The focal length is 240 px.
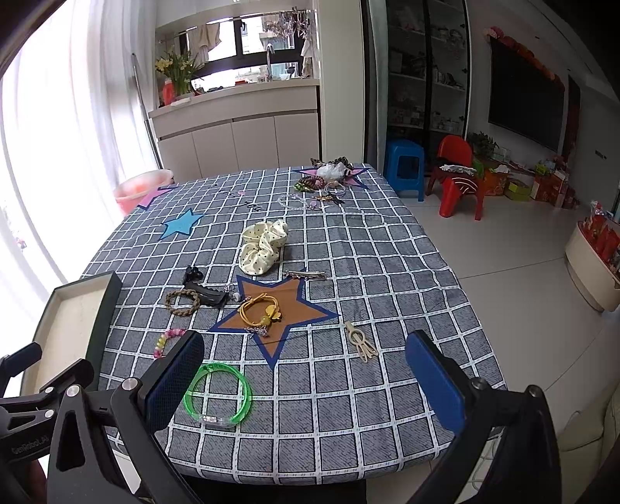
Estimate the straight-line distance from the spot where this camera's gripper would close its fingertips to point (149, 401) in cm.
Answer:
9.0

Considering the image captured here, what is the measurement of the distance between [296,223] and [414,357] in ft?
1.285

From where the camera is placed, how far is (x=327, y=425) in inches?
7.76

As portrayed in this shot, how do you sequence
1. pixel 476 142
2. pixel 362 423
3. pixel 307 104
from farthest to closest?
pixel 476 142, pixel 307 104, pixel 362 423

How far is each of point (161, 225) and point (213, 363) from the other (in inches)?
16.53

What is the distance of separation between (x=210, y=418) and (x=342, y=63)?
5.286 feet

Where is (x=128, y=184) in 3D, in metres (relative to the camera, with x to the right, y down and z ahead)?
(-1.084, -0.495, 1.121)

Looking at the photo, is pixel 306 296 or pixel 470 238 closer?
pixel 306 296

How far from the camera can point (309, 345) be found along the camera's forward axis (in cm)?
26.7

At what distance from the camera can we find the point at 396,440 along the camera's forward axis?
0.570ft

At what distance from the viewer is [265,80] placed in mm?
1500

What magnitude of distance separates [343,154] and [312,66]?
0.841 m

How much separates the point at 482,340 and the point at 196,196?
0.713 m

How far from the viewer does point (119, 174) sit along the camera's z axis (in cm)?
103.7

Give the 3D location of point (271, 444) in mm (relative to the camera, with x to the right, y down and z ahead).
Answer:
(-31, 174, 182)

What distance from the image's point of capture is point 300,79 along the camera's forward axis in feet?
3.840

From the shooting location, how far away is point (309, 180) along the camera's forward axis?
0.582 m

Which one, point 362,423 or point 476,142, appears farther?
point 476,142

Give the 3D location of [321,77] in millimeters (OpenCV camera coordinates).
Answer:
(107, -1110, 1092)

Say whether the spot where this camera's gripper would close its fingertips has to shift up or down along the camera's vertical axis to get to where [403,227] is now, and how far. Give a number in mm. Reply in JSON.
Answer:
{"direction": "up", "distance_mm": 109}

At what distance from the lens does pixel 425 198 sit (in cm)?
170.8

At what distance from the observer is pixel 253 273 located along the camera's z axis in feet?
1.164

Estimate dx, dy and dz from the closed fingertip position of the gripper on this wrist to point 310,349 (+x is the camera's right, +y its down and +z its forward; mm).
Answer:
(7, 61, 133)

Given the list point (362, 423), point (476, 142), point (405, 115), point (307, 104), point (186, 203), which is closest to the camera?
point (362, 423)

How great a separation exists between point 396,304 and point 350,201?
30.0 cm

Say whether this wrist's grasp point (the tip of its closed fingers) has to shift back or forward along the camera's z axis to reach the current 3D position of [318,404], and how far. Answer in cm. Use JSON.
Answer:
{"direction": "forward", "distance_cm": 8.4}

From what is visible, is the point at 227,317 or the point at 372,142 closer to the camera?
the point at 227,317
